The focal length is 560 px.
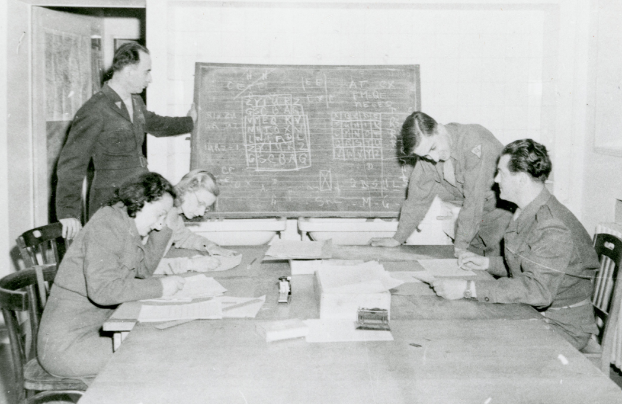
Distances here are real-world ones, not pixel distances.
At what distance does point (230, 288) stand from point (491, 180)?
173 cm

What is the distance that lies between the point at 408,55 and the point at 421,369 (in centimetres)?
313

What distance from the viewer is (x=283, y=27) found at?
4.14 m

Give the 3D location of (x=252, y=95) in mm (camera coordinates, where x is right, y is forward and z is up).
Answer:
(-424, 4074, 773)

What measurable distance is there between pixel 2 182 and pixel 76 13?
1.82m

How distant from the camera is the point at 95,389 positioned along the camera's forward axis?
1.34m

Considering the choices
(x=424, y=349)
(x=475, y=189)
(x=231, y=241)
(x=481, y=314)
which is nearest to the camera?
(x=424, y=349)

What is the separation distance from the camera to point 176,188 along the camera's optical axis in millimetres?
2887

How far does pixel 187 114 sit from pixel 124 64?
33.0 inches

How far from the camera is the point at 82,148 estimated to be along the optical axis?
3170mm

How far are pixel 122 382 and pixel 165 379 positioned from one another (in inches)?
4.0

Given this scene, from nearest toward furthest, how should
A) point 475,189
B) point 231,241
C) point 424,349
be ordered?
point 424,349, point 475,189, point 231,241

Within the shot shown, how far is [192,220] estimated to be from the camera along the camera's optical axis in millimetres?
3961

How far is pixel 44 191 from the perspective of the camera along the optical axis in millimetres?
4078

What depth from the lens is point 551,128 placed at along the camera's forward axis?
411 cm

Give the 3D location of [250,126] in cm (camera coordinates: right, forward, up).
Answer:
(-44, 408, 55)

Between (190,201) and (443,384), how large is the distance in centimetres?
177

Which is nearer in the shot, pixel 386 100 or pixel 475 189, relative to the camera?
pixel 475 189

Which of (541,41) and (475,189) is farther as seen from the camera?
(541,41)

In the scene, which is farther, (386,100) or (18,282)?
(386,100)

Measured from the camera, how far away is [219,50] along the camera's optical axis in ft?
13.6

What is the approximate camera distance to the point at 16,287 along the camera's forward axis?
7.14ft

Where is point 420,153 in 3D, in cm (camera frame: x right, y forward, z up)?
(57, 291, 25)
